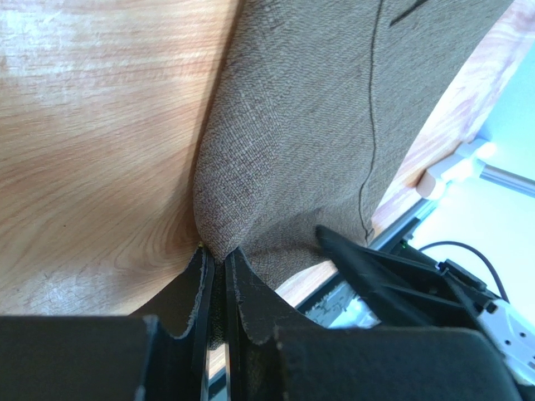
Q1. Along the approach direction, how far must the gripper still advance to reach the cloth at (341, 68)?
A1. ~60 millimetres

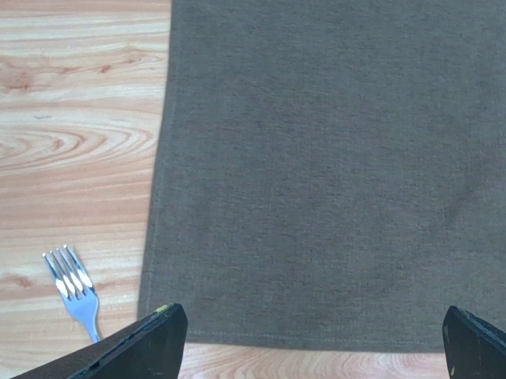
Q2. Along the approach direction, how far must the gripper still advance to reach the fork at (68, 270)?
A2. ~139 millimetres

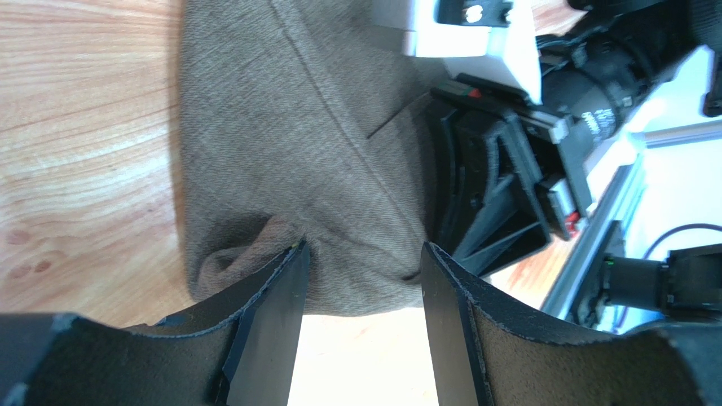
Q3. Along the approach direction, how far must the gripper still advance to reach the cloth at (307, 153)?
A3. ~49 millimetres

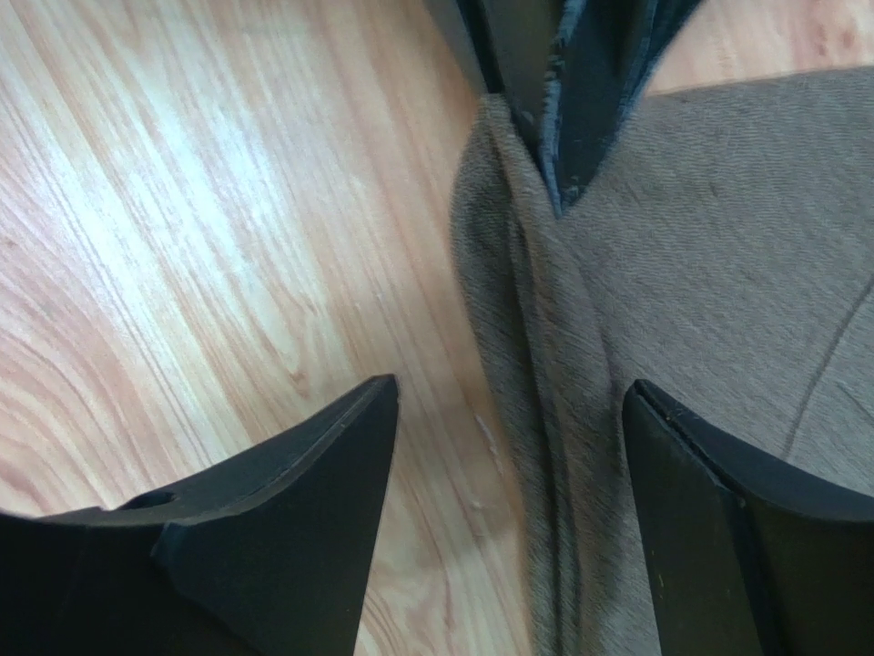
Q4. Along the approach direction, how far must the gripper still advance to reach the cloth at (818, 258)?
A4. ~56 millimetres

